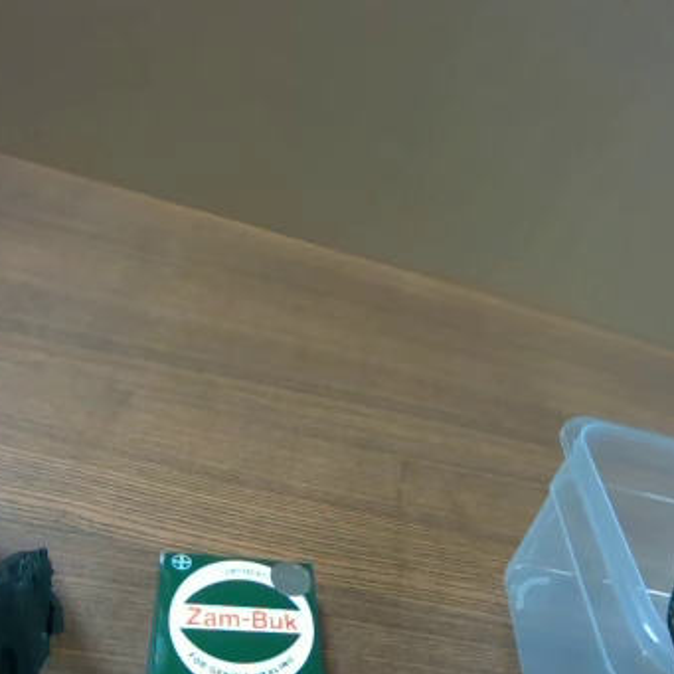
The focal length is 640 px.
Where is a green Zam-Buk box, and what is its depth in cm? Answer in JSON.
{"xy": [236, 639], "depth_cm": 23.6}
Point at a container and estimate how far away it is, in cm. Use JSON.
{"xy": [653, 501], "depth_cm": 31.8}
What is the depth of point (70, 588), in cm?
25.9
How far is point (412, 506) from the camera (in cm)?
36.2
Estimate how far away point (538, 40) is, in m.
0.512
